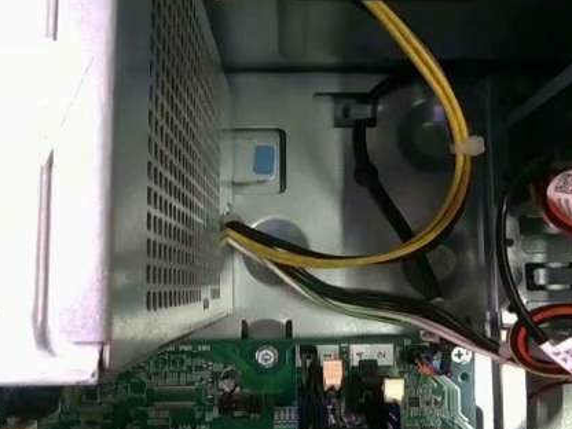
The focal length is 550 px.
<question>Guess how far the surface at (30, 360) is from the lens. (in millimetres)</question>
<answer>65 mm</answer>
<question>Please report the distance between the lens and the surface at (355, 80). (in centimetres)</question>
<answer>22.9 cm</answer>
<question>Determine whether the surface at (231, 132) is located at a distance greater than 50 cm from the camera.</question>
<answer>no</answer>
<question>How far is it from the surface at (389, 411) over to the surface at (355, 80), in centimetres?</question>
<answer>13.2 cm</answer>
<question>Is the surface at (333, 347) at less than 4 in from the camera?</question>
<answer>no</answer>
